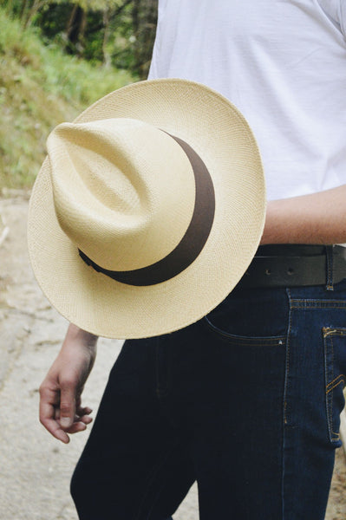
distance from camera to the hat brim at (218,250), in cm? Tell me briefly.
The camera is separated from the hat brim at (218,250) by 100.6cm.
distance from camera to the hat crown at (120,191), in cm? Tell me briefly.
The camera is separated from the hat crown at (120,191) by 99.0cm.
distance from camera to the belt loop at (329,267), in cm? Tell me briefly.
The camera is separated from the belt loop at (329,267) by 105.7cm.
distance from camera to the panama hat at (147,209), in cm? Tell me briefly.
The camera is separated from the panama hat at (147,209) by 96.1cm.
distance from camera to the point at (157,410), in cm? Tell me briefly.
The camera is separated from the point at (157,410) by 119.5cm.
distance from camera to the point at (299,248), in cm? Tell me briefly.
The camera is separated from the point at (299,248) by 106.0cm.
